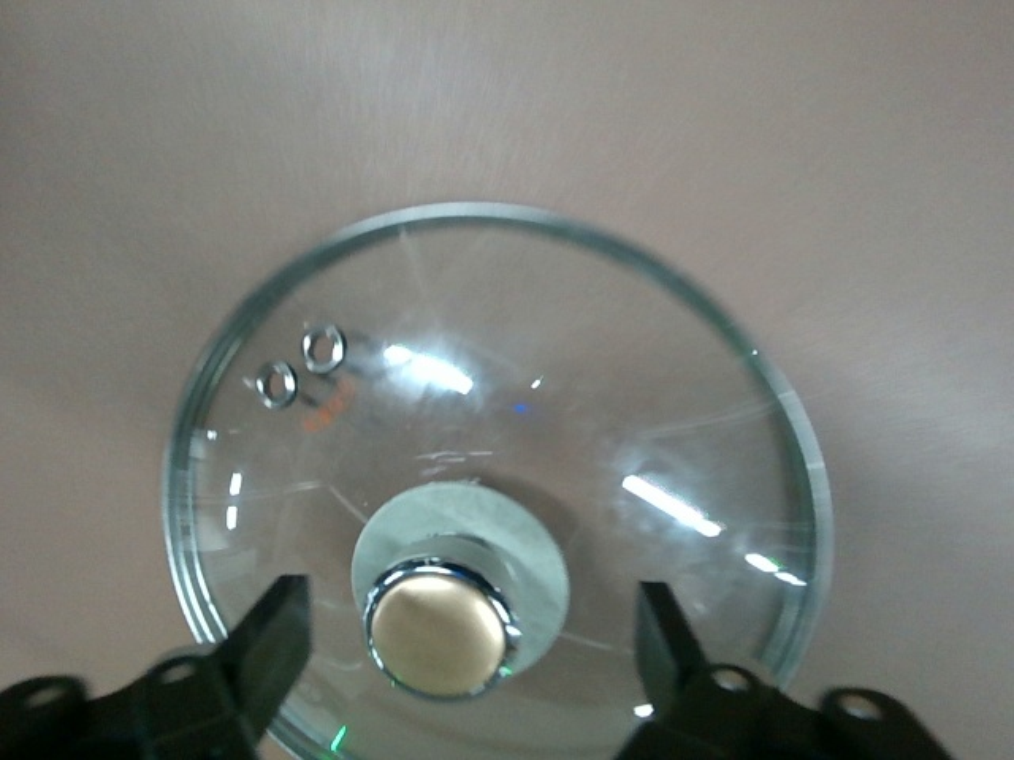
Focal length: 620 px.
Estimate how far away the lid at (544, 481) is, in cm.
23.1
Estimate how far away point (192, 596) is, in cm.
24.6
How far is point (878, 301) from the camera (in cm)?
19.9
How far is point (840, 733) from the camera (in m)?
0.093
